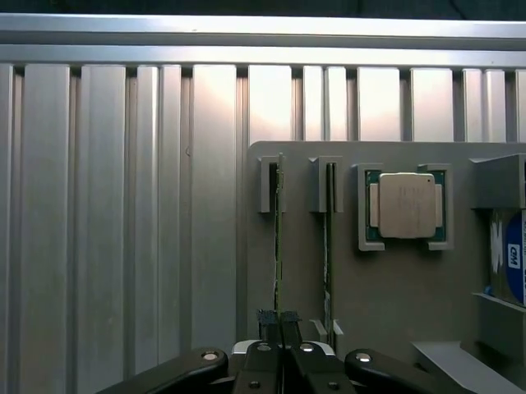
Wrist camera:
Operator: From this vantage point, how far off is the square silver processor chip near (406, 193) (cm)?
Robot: Approximately 21.2 centimetres.
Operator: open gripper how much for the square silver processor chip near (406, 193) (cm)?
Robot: Approximately 3.8 centimetres.
